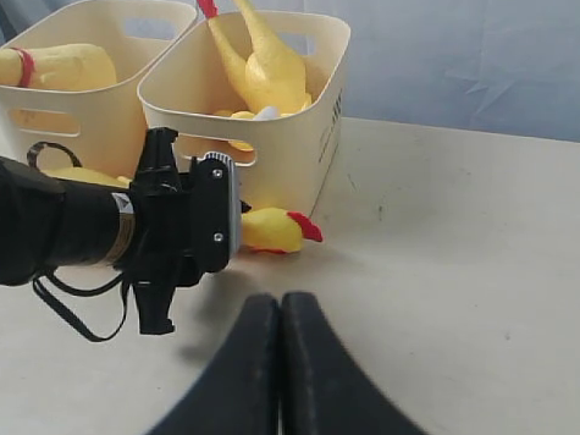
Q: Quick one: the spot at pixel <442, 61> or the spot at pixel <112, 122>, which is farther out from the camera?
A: spot at pixel <442, 61>
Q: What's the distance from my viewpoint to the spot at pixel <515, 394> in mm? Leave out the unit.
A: 457
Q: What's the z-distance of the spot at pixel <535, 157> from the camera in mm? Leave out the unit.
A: 685
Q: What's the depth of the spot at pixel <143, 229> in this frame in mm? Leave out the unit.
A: 413
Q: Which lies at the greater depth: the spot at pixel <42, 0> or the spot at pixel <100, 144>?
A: spot at pixel <42, 0>
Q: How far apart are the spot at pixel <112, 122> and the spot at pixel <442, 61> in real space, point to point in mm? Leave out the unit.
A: 470
